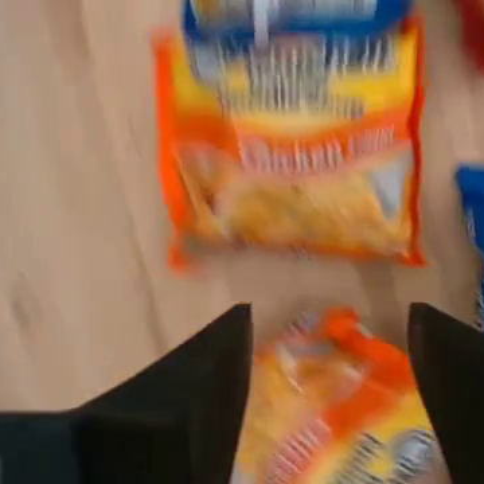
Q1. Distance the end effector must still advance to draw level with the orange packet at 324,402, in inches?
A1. About 2.9 in.

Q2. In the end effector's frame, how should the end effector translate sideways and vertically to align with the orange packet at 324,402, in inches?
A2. Right 0.2 in; down 3.5 in.

